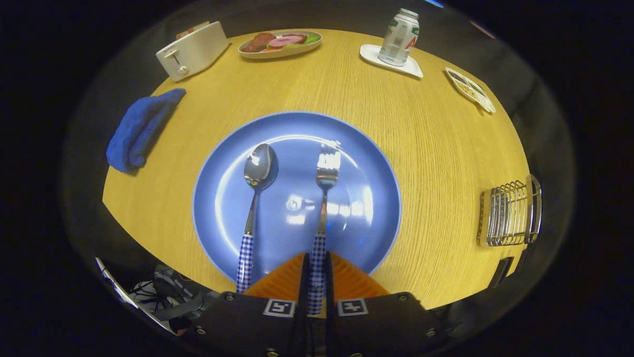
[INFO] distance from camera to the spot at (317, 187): 163 mm.
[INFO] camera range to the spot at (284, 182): 164 mm.
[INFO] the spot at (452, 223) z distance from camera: 153 mm.
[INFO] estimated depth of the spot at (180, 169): 177 mm.
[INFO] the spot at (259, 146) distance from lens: 166 mm.
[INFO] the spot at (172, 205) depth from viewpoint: 160 mm.
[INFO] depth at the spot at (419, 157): 183 mm.
